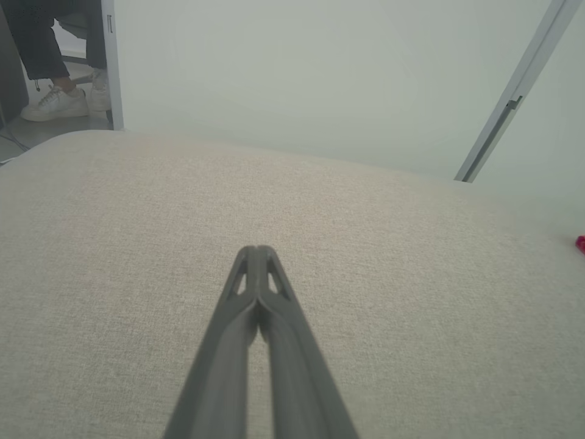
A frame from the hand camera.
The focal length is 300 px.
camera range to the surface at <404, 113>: 82.3 cm.
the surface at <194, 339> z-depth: 20.5 cm.
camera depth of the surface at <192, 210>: 31.5 cm.
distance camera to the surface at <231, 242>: 28.8 cm.
